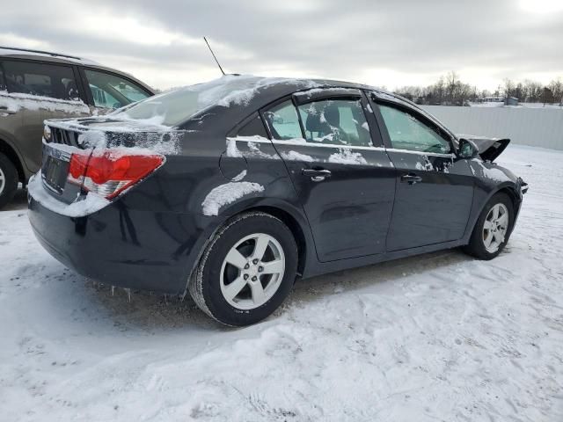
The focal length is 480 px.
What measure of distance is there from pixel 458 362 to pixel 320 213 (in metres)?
1.20

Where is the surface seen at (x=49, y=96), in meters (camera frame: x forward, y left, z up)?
(5.49, 2.66, 1.32)

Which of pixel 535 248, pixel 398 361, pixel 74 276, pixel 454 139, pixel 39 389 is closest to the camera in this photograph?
pixel 39 389

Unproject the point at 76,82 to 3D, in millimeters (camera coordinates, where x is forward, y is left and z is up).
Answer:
(5711, 2443, 1539)

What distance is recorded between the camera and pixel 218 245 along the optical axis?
271 cm

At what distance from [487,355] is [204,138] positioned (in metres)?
2.07

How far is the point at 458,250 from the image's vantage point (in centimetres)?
486

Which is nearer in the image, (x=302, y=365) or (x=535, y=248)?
(x=302, y=365)

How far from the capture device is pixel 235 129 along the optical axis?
283cm

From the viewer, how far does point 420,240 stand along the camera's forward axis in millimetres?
3875

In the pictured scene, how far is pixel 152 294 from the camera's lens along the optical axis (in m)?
3.33

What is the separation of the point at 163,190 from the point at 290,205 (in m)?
0.81

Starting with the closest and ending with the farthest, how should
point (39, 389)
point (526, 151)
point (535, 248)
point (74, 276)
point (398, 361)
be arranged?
point (39, 389) < point (398, 361) < point (74, 276) < point (535, 248) < point (526, 151)

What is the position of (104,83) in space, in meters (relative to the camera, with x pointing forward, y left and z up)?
(5.93, 2.20, 1.58)

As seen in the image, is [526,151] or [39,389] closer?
[39,389]

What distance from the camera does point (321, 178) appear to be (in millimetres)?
3090

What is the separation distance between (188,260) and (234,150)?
26.8 inches

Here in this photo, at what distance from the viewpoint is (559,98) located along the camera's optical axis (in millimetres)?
69938

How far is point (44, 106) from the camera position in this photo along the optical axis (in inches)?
212

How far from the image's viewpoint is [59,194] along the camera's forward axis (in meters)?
2.77

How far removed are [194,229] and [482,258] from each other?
311cm

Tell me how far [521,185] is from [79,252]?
4141 millimetres
